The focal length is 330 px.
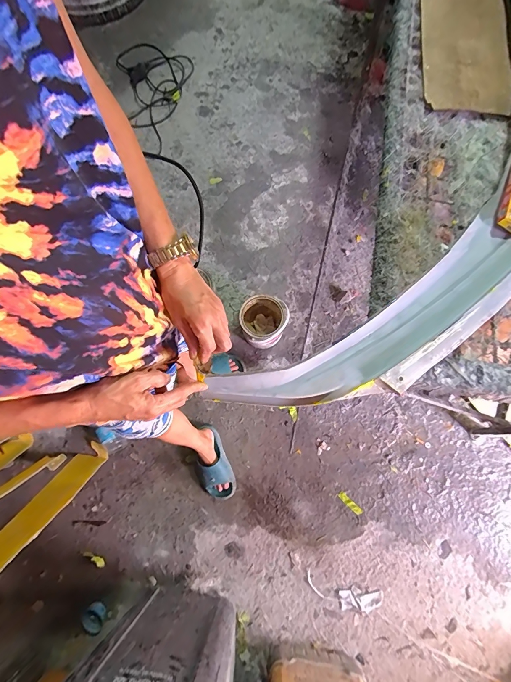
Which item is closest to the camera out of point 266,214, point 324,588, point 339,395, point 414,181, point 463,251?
point 339,395

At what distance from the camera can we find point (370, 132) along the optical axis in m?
1.588

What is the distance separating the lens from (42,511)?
104.3 centimetres

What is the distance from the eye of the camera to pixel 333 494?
3.995 ft

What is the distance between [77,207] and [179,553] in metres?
1.260

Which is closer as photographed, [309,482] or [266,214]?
[309,482]

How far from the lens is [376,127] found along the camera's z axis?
5.234 ft

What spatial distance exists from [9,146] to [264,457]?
120.8 cm

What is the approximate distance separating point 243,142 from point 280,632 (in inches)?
78.81

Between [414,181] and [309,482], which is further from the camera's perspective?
[309,482]

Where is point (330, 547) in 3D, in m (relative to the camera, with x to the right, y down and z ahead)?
(0.266, 0.735, 1.173)

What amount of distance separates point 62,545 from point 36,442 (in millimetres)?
392

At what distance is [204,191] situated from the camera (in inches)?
60.06

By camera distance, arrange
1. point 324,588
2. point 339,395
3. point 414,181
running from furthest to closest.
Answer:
point 324,588 > point 414,181 > point 339,395

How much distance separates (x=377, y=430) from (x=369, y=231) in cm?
84.5

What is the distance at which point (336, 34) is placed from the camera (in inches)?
69.06

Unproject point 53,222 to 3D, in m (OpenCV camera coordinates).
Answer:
(-0.165, -0.096, 0.268)

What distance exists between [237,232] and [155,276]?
1111mm

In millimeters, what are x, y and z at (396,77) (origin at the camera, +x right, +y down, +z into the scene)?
(305, -569, 710)

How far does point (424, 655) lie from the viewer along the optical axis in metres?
1.093

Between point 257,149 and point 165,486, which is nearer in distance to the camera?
point 165,486

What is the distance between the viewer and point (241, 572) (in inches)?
45.54

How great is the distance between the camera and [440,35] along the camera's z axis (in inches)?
28.97
